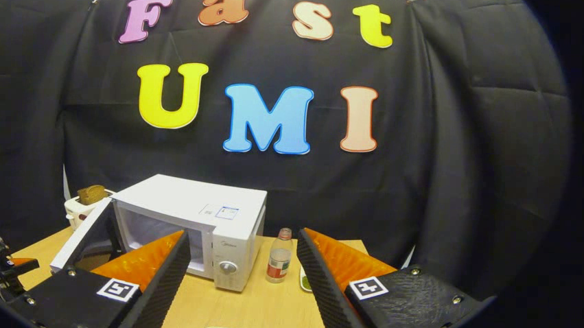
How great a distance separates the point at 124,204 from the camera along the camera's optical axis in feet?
1.454

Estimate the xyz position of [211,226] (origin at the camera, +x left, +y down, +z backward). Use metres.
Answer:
(0.171, 0.160, -0.445)

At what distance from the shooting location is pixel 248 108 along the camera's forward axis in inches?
31.45

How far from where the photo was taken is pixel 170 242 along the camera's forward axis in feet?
0.389

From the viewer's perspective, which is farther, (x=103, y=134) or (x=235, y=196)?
(x=103, y=134)

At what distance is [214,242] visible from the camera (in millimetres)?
428

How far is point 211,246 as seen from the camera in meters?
0.460

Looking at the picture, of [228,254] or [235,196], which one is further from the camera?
[235,196]

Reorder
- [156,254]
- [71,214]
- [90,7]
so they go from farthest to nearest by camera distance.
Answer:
1. [90,7]
2. [71,214]
3. [156,254]

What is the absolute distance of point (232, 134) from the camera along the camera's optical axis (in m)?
0.812

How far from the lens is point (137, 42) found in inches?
26.01

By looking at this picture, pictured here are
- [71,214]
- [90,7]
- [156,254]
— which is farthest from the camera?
[90,7]

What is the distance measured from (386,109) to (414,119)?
0.147 m

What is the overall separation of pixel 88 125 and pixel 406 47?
1575mm

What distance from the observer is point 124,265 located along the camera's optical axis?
0.078m

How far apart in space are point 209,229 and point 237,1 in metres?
0.994

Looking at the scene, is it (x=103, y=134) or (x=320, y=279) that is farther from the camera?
(x=103, y=134)

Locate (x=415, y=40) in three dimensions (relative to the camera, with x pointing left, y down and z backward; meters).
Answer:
(-0.644, -0.621, -0.776)

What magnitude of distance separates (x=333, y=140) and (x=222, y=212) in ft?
1.773

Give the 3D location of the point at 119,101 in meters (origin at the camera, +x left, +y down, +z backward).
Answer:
(0.741, -0.299, -0.704)

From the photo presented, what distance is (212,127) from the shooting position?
79.8 cm

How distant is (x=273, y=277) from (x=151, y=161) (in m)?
0.713

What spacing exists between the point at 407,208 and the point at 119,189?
1.337m
